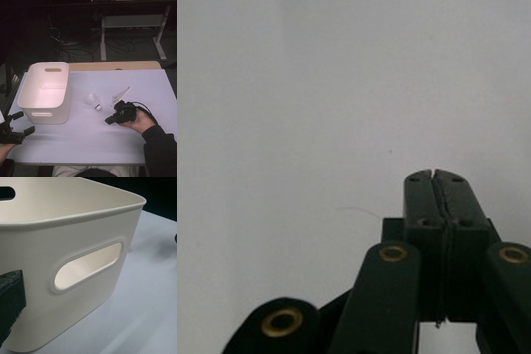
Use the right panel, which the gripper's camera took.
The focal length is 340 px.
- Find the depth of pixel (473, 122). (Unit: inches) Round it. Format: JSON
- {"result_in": 6}
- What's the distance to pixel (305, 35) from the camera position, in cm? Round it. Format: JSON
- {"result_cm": 22}
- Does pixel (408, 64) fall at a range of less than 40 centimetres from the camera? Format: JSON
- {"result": true}
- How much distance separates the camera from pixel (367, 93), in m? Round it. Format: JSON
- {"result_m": 0.19}
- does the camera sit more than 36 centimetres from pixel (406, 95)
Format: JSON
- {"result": false}
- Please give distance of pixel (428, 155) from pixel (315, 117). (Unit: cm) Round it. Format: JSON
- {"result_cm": 7}
